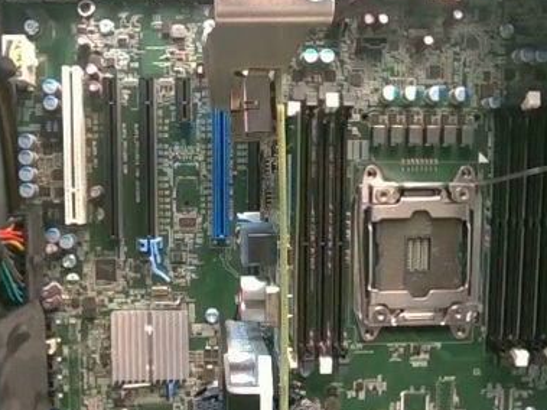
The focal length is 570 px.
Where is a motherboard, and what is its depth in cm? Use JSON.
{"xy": [419, 101], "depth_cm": 32.6}
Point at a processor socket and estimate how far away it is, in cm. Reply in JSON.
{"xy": [416, 228], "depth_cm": 33.1}
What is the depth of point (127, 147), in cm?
32.5
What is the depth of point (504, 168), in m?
0.331
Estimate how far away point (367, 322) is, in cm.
33.4
